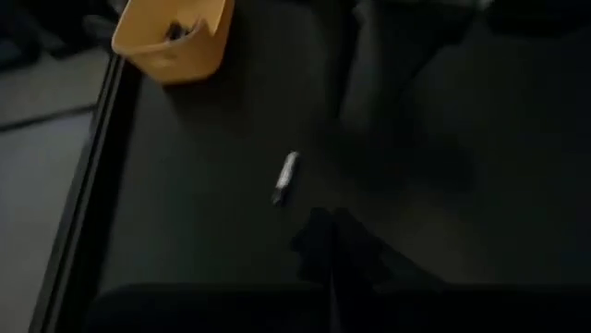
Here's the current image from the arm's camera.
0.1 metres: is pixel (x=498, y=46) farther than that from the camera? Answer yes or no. yes
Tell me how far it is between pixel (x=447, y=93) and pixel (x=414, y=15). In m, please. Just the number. 0.119
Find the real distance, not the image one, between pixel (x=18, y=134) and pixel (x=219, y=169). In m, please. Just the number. 2.108
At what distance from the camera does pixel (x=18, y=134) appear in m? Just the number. 1.701
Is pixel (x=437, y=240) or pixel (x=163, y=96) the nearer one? pixel (x=437, y=240)
